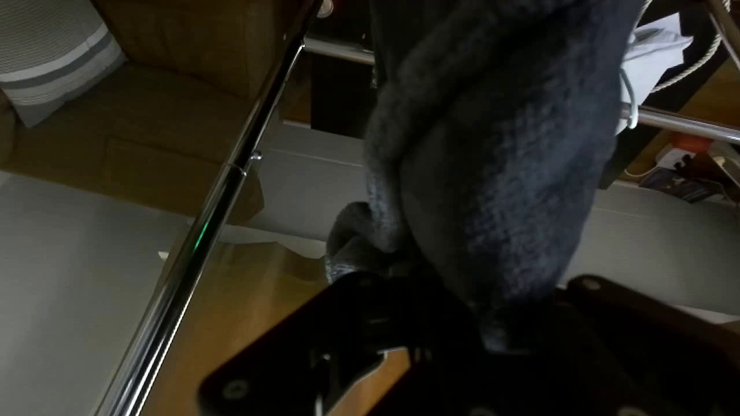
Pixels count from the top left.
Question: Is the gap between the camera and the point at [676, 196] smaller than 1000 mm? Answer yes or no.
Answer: no

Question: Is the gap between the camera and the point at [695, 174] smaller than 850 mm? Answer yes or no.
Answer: no

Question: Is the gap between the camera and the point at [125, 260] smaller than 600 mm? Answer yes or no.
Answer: no

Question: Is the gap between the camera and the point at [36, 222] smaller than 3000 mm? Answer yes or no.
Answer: yes

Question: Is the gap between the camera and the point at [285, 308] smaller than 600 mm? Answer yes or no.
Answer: no

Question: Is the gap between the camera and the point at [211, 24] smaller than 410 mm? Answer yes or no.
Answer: no

